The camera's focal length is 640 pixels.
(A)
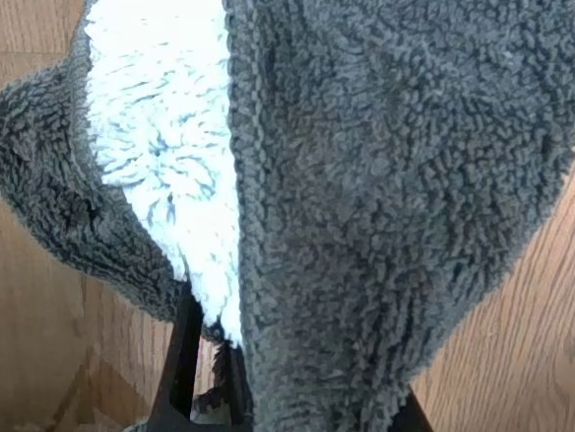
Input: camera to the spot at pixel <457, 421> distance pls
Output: approx. 21.8 inches
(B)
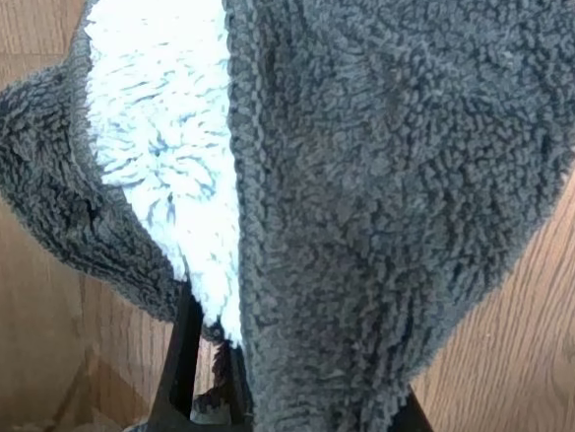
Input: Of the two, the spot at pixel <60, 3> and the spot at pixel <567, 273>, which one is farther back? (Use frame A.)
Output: the spot at pixel <567, 273>
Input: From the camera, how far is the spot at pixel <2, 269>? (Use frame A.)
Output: approx. 18.3 inches
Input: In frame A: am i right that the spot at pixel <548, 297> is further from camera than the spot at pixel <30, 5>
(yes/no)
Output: yes
